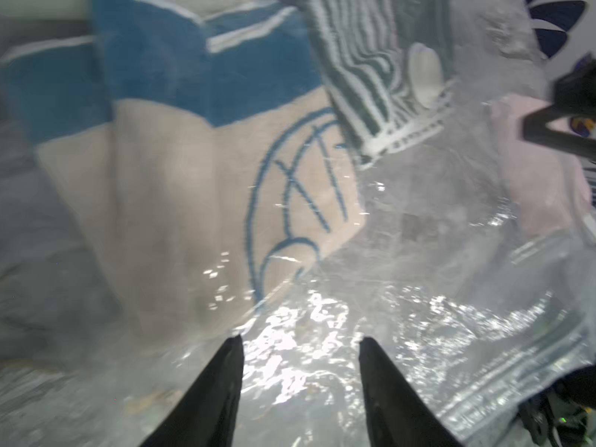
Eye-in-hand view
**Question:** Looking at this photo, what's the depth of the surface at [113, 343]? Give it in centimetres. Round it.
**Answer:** 16 centimeters

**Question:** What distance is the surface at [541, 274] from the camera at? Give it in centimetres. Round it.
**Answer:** 35 centimeters

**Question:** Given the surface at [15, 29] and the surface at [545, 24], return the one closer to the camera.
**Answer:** the surface at [15, 29]

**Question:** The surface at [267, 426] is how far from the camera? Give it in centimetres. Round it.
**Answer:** 19 centimeters

